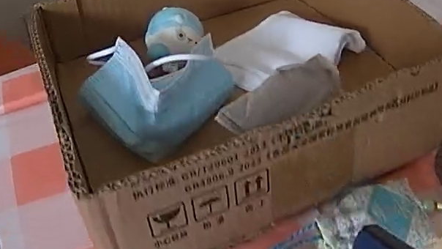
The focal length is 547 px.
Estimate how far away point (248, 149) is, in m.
0.266
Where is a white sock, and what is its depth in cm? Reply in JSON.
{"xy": [293, 43], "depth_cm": 42.0}
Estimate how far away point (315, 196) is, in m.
0.306
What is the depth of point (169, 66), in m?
0.351
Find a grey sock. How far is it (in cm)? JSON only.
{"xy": [278, 98], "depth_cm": 31.5}
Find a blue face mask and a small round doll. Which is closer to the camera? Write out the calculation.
Blue face mask: pixel (157, 102), depth ≈ 31.6 cm
Small round doll: pixel (176, 32), depth ≈ 40.9 cm
Comparison: 31.6 < 40.9
Closer to the camera: blue face mask
